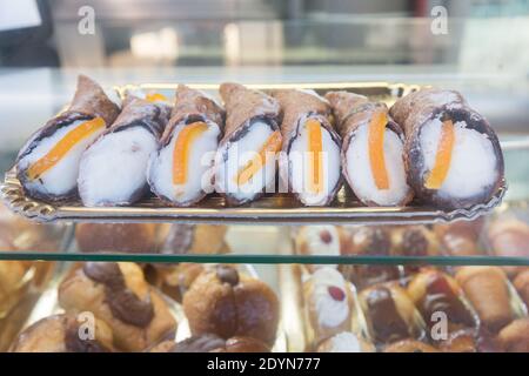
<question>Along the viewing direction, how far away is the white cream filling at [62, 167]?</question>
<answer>Looks like 57.2 cm.</answer>
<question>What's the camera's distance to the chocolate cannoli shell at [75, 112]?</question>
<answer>Approximately 59.6 cm.</answer>
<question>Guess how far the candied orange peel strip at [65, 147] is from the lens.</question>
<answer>Roughly 57.7 cm from the viewpoint.</answer>
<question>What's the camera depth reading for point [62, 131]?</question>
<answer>Approximately 58.2 cm.</answer>
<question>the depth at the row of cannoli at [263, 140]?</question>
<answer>Estimated at 57.2 cm.</answer>
